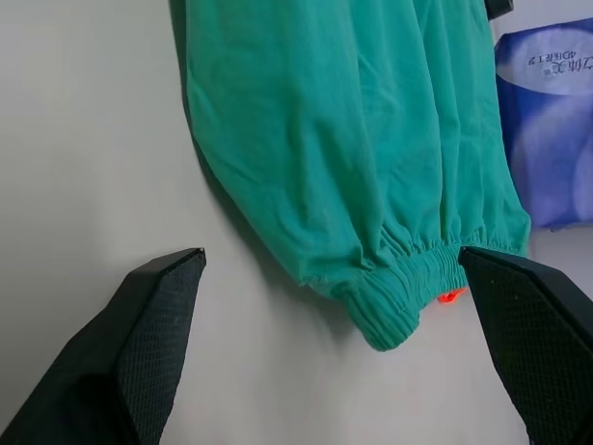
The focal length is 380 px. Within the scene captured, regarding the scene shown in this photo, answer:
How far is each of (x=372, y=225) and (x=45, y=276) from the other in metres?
0.100

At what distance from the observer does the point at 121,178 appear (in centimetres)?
9.6

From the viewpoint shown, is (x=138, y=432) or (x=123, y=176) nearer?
(x=138, y=432)

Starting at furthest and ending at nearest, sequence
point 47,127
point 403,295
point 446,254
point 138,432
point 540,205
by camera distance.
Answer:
point 540,205 > point 446,254 > point 403,295 > point 47,127 > point 138,432

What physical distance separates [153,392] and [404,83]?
164 mm

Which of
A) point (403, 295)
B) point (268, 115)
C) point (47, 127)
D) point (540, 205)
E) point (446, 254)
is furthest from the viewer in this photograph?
point (540, 205)

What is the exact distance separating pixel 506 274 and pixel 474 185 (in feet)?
0.598

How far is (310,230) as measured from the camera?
4.76 inches

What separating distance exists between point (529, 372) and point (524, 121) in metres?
0.442

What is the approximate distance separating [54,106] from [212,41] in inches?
1.84

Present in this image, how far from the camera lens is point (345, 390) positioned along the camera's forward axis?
0.506 ft

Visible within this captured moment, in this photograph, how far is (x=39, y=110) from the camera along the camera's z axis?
0.084 m

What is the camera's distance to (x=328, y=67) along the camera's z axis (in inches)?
4.48

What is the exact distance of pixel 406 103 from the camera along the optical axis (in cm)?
17.7

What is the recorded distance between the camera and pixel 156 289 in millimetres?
72

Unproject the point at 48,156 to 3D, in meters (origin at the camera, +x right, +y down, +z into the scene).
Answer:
(-0.055, -0.015, 0.084)

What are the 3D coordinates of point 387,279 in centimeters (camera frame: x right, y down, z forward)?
(3.6, 2.3, 15.0)

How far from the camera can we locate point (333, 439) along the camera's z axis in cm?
14.3

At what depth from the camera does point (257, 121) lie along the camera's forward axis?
0.370 feet

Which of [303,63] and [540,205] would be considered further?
[540,205]

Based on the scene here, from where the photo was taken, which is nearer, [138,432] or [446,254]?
[138,432]

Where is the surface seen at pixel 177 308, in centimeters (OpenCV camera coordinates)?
(-2.5, 1.9, 8.1)
